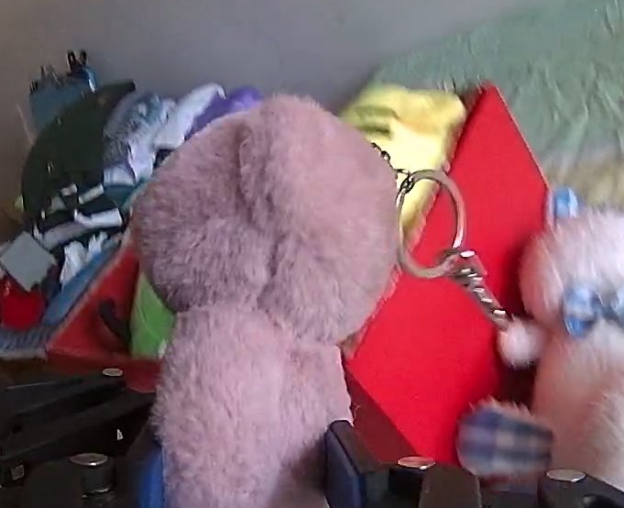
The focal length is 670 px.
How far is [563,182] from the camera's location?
18.63 inches

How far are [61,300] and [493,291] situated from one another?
0.739m

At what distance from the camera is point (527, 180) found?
375 millimetres

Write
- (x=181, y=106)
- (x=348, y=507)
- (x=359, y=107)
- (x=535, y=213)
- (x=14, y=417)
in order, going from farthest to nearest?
(x=181, y=106), (x=535, y=213), (x=359, y=107), (x=14, y=417), (x=348, y=507)

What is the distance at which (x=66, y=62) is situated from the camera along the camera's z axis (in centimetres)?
122.9

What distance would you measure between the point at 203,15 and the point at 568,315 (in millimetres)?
827

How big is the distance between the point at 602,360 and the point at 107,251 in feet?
2.617

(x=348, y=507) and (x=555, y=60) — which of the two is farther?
(x=555, y=60)

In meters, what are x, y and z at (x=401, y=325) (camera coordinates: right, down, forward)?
(0.037, 0.029, 0.280)

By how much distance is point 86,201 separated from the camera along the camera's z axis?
0.972 meters

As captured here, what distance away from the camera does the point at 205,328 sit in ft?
0.420

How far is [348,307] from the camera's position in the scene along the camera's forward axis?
5.30 inches

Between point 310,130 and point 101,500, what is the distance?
81 millimetres

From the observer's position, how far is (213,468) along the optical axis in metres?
0.118

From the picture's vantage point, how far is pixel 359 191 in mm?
138

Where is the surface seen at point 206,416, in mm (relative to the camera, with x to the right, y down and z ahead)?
(-19, 29, 121)

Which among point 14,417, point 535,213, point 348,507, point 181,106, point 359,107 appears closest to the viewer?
point 348,507

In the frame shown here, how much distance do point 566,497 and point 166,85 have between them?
1146 mm

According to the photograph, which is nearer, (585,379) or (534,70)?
(585,379)

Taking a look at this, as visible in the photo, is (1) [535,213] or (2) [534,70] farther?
(2) [534,70]

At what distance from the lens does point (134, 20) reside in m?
1.058

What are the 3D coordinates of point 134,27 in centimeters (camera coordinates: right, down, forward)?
(-29.0, -37.9, 107.0)
